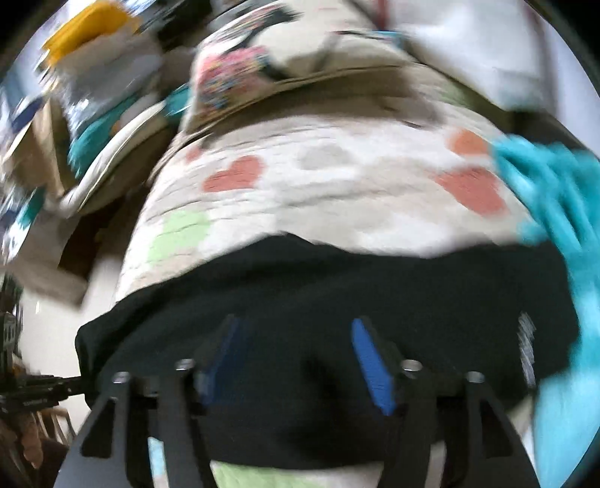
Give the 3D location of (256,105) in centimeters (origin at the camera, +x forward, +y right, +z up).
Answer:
(33.6, -7.0, 26.8)

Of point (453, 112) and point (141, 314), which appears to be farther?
point (453, 112)

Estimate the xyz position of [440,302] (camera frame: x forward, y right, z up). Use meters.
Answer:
(0.153, 0.111, -0.033)

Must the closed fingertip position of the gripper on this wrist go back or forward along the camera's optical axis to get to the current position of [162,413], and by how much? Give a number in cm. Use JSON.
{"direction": "back", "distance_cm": 8.0}

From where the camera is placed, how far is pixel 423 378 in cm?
6.6

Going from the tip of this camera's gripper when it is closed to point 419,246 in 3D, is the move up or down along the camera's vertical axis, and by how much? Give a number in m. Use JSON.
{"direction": "up", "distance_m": 0.048}

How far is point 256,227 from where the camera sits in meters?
0.25

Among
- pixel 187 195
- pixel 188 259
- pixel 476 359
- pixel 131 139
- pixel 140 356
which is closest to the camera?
pixel 476 359

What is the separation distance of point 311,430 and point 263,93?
15.66 inches

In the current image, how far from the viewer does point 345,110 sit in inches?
11.91

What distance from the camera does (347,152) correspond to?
27.4 cm

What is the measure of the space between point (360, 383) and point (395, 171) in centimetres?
22.7

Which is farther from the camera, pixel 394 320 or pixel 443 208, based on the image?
pixel 443 208

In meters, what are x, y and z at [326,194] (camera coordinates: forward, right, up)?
(0.247, 0.033, 0.072)

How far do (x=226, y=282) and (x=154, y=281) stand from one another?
0.11 meters

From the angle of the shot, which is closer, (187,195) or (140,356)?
(140,356)

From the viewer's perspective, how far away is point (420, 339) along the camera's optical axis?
143 mm

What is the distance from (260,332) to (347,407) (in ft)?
0.28

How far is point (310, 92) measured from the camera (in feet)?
1.06

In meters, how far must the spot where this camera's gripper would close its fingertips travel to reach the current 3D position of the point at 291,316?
0.04

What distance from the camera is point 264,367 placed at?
15.4 cm

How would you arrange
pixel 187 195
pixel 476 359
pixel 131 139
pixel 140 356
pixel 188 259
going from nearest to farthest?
pixel 476 359 → pixel 140 356 → pixel 188 259 → pixel 187 195 → pixel 131 139

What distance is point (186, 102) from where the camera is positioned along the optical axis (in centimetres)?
36.9

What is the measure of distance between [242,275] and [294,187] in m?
0.12

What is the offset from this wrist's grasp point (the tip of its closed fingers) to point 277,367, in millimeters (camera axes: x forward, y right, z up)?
(24, -15, -41)

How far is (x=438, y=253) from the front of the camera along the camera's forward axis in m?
0.19

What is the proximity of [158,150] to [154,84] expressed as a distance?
1.107 ft
